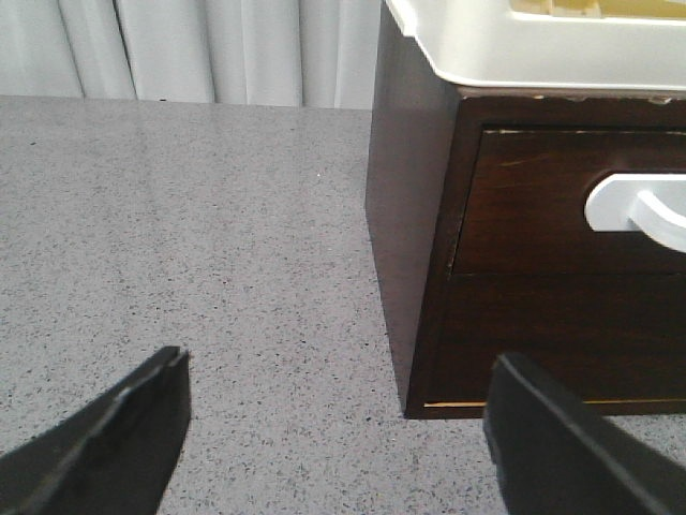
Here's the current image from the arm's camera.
The white tray near 515,44 vs the point at 15,156, which is nearer the lens? Answer in a sentence.
Answer:
When the white tray near 515,44 and the point at 15,156 are compared by distance to the camera, the closer is the white tray near 515,44.
what is distance of the drawer near 557,214 to the camera
Answer in a sentence.
Answer:
The drawer near 557,214 lies at roughly 0.25 m from the camera.
How much distance separates the camera from the point at 97,222? Answer in a sentence.
Answer:
Along the camera's viewing axis, the point at 97,222 is 0.49 m out.
How much extra distance from the camera does the point at 12,270 have compared with the point at 295,483? Answer in a sentence.
Answer:
The difference in camera distance, the point at 12,270 minus the point at 295,483, is 0.14 m.
Quick one: depth of the point at 300,65? Answer in a sentence.
Answer:
The z-distance from the camera to the point at 300,65 is 0.70 m.
Of the point at 527,461 and the point at 645,390, which lies nearer to the camera? Answer in a sentence.
Answer:
Comparing the point at 527,461 and the point at 645,390, the smaller distance from the camera belongs to the point at 527,461.
How much distance lies between the white tray near 515,44 and the drawer near 557,214, point to point? Answer in a sentence.
Answer:
The segment joining the white tray near 515,44 and the drawer near 557,214 has a length of 0.08 m.
I'm wondering how far the point at 97,222 is from the point at 295,483. Answer in a sentence.
Answer:
The estimated distance from the point at 97,222 to the point at 295,483 is 0.32 m.
